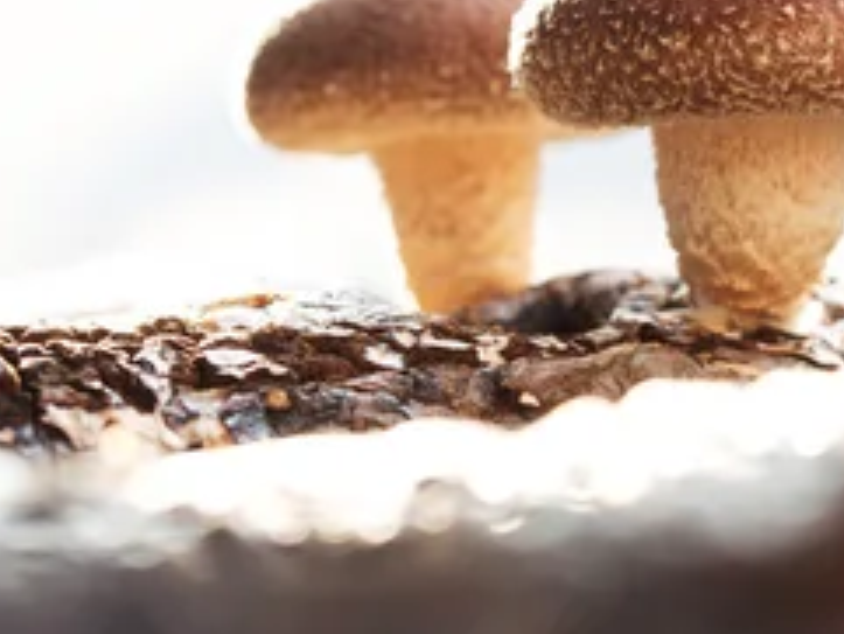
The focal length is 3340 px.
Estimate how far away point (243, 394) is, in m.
0.333
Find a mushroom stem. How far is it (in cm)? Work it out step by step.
Location: (758, 204)
Opposite edges: (712, 306), (793, 117)
Size in the image = sqrt((793 - 712)^2 + (306 - 117)^2) = 206 px
Physical size ≈ 2.4 cm
Depth = focal length * physical size / size in the image = 3340 * 2.4 / 206 = 38.9 cm
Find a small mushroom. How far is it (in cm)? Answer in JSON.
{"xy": [751, 82], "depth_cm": 35.9}
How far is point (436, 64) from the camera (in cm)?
41.5
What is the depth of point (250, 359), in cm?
33.8
